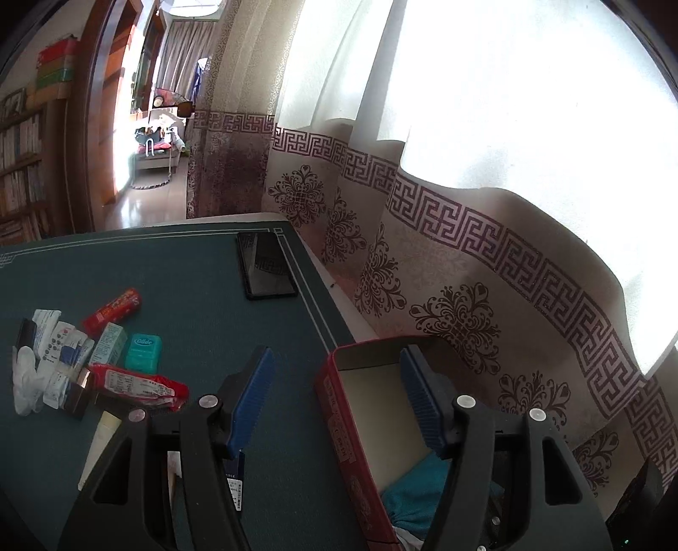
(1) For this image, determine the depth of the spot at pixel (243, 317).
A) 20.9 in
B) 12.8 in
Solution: B
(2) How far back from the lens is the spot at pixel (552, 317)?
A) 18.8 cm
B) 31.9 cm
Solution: A
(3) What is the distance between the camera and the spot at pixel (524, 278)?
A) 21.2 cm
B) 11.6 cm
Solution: A
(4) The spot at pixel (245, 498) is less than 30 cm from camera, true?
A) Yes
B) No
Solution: A
